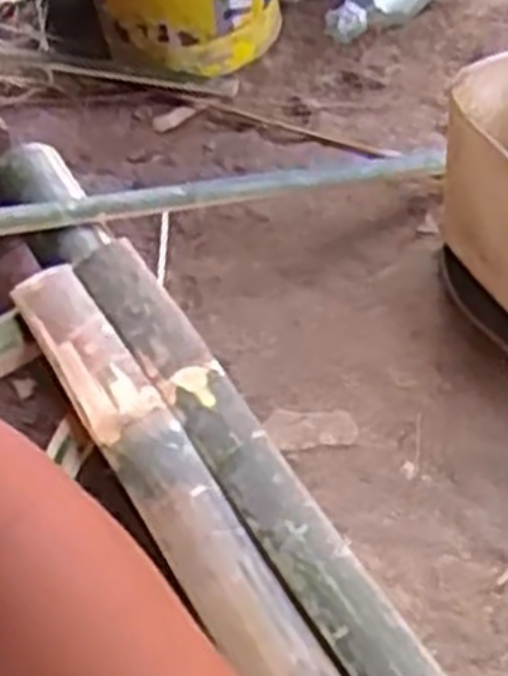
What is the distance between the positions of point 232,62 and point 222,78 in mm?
16

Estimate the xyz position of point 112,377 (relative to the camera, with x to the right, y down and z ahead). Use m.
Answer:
(-0.078, 0.022, 0.603)

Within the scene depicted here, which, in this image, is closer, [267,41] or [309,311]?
[309,311]

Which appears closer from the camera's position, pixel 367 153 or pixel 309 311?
pixel 309 311

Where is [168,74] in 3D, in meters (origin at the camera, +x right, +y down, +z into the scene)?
(-0.074, -0.229, 0.954)

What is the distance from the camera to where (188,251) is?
82.0 cm

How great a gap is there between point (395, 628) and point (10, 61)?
73.8 centimetres

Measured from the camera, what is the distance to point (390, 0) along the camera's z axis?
968 millimetres

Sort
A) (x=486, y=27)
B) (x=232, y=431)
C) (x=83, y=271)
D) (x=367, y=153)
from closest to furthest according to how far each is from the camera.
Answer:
1. (x=232, y=431)
2. (x=83, y=271)
3. (x=367, y=153)
4. (x=486, y=27)

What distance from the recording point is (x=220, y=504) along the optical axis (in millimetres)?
542

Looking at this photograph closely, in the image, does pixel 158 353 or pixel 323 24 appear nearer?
pixel 158 353

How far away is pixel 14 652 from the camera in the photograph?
0.931ft

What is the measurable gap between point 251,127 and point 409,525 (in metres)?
0.41

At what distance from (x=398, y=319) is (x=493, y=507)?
14.9 cm

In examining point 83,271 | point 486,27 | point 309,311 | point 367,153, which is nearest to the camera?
point 83,271

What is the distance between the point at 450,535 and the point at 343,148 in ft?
1.14

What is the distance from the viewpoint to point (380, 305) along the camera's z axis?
2.321 feet

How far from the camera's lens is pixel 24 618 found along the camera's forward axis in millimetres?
283

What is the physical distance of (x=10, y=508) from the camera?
10.93 inches

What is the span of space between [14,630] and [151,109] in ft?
2.38

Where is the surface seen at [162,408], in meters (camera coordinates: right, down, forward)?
(-0.048, 0.038, 0.585)

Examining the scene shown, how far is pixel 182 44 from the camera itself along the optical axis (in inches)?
37.24

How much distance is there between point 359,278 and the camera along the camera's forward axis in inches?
28.61
